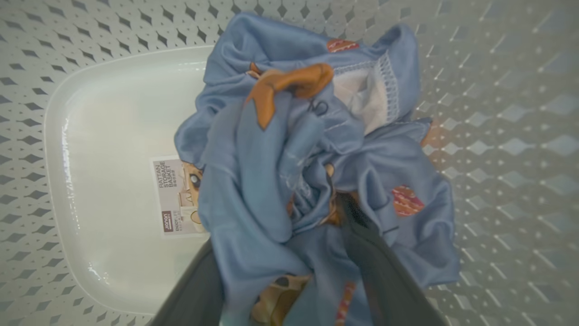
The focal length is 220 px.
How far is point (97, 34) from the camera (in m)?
0.12
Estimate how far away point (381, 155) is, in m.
0.10
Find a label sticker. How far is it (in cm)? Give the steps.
Position in the image: (175, 173)
Edge pixels: (174, 156), (183, 236)
Size in the image = √((183 - 174)² + (236 - 156)²) = 81 px
Real size ≈ 5.9 cm
Depth = focal length × real size / size in the image = 220 × 5.9 / 81 = 16.0 cm
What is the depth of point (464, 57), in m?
0.10
